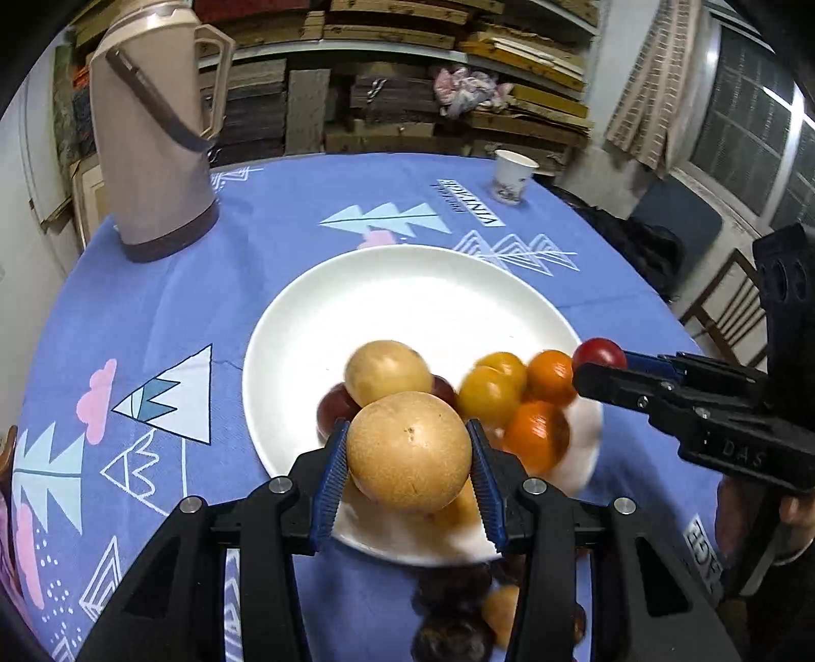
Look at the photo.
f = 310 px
Q: In image coordinates, must the paper cup move up or down to reach the white plate at pixel (454, 306)? Answer in JSON.
A: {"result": "down"}
Q: To put the white plate at pixel (454, 306) at the round tan fruit at pixel (408, 442), which way in the frame must it move? Answer with up or down. Answer in JSON.
A: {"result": "down"}
Q: Is the round tan fruit at pixel (408, 442) narrow enough for the jaws at an opening of 32 mm? Answer in JSON.
A: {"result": false}
Q: The round tan fruit at pixel (408, 442) is fixed in place. Closer to the camera or farther from it: which way does the paper cup have to go to reach it? Answer in JSON.
A: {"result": "closer"}
Q: The paper cup is the target. Which way does the dark round fruit at pixel (335, 405) have to move in the image to reach it, right or left? Answer in JSON.
A: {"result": "right"}
Q: The paper cup doesn't move. Which direction in the frame, up or down, does the dark round fruit at pixel (335, 405) have to travel to reach it? Answer in JSON.
A: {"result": "up"}
Q: Tell me whether the white plate at pixel (454, 306) has to head closer to the camera or farther from the camera to reach the paper cup. Answer in JSON.
A: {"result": "farther"}
Q: Camera-relative depth: does the white plate at pixel (454, 306) move closer or farther to get to the dark round fruit at pixel (335, 405)? Answer in JSON.
A: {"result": "closer"}
